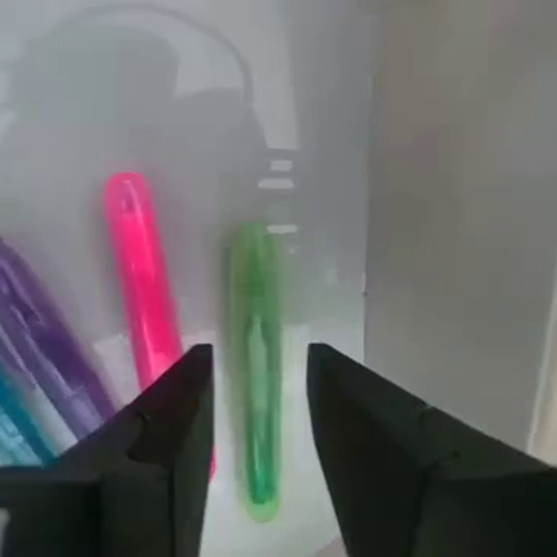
the green marker located at [254, 256] approach depth from the jaw tips:
2.1 cm.
the pink marker located at [155, 334] forward distance from tips along the gripper's pointing direction:
1.3 cm.
three-part fingertip move to the purple marker located at [14, 310]:
Left 5.5 cm / up 1.2 cm / forward 0.5 cm.
